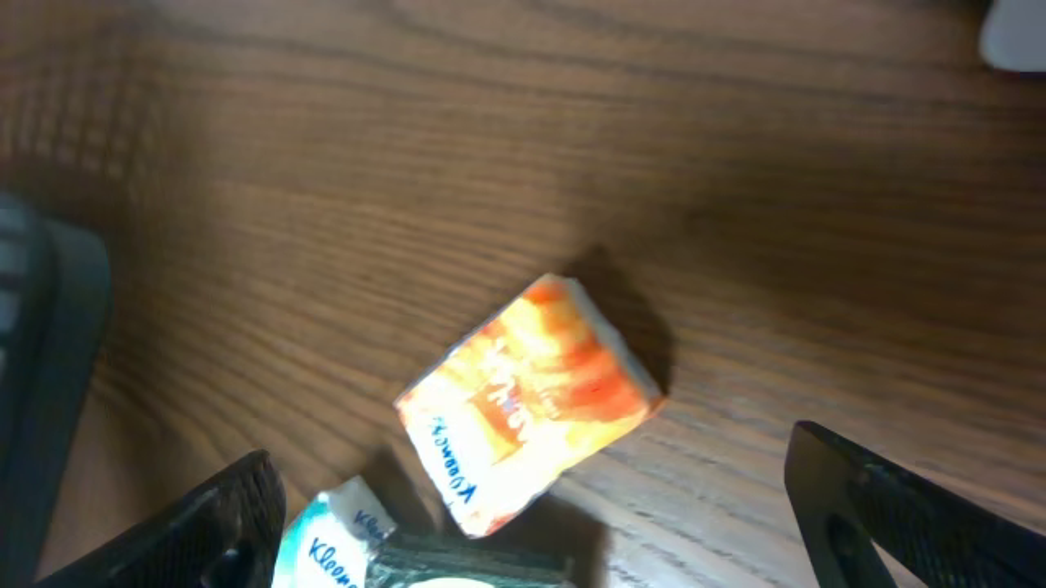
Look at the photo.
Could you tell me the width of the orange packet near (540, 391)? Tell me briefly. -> 50 mm wide.
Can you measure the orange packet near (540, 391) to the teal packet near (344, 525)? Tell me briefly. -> I get 92 mm.
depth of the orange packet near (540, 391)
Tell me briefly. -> Depth: 155 mm.
